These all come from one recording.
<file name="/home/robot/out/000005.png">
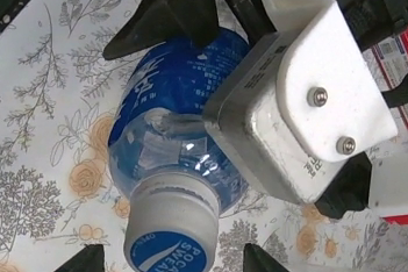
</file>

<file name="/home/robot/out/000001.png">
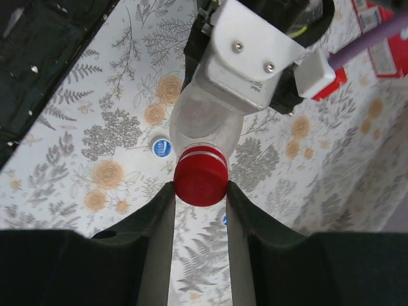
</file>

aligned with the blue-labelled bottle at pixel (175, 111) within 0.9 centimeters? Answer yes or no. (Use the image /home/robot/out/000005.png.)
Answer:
No.
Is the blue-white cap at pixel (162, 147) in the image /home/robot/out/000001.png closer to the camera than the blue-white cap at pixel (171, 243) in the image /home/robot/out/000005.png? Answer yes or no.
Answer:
No.
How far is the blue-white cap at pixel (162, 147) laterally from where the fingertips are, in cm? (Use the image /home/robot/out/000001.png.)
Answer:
Left: 5.7 centimeters.
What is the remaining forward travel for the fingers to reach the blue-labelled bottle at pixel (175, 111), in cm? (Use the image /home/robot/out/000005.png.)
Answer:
4.7 centimeters.
